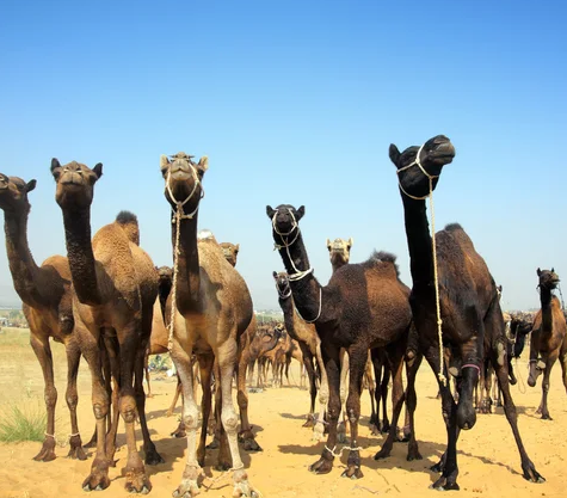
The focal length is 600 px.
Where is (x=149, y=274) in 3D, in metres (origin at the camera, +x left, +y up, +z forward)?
(1.85, -0.35, 8.32)

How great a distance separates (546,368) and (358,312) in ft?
25.7

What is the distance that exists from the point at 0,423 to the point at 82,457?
254 centimetres

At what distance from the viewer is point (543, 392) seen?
13330 millimetres

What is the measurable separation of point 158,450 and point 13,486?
9.70 ft

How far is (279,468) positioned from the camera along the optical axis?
831cm

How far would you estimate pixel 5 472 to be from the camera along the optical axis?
763cm

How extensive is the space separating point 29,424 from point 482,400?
9952mm

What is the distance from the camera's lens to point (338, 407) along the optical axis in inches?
320

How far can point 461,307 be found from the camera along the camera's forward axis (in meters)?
7.04

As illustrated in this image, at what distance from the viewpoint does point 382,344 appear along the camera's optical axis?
872cm

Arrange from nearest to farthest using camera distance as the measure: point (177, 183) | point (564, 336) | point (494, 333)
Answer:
point (177, 183)
point (494, 333)
point (564, 336)

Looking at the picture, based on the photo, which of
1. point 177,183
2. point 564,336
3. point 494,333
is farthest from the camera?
point 564,336

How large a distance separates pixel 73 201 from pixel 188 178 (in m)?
1.31

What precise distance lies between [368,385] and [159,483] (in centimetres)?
677

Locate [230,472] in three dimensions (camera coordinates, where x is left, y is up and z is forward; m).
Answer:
(0.62, -2.65, 7.18)

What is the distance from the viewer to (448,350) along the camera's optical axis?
7.72 meters

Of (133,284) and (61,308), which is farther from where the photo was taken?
(61,308)

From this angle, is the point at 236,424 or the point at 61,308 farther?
the point at 61,308

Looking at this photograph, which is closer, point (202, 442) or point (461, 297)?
point (461, 297)

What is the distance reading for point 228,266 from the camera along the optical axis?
832 cm

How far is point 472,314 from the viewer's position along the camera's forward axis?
7.04 metres

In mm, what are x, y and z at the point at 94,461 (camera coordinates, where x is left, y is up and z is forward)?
(2261, -2548, 7253)
